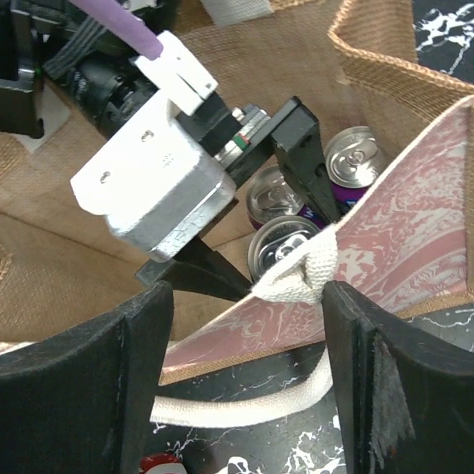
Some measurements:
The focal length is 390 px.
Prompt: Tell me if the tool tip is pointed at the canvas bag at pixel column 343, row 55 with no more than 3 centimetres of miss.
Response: no

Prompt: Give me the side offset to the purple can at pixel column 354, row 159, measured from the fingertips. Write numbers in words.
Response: right: eight centimetres

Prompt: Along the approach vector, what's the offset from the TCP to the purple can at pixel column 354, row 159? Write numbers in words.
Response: sixteen centimetres

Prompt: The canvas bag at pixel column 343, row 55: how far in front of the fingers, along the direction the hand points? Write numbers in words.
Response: eight centimetres

